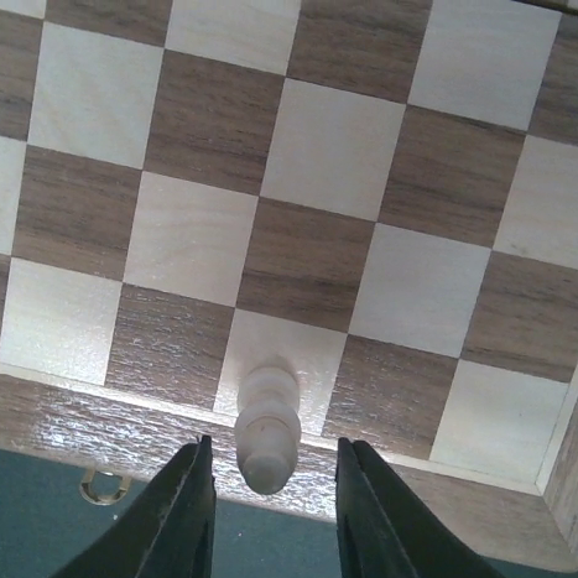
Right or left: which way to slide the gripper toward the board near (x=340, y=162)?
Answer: right
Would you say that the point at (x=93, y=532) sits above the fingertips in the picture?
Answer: no
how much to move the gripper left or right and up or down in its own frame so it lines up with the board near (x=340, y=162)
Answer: right by 0.6 in and up by 1.9 in
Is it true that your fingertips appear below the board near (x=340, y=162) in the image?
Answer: yes
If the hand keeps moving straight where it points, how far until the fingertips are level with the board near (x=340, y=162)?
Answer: around 2.1 in
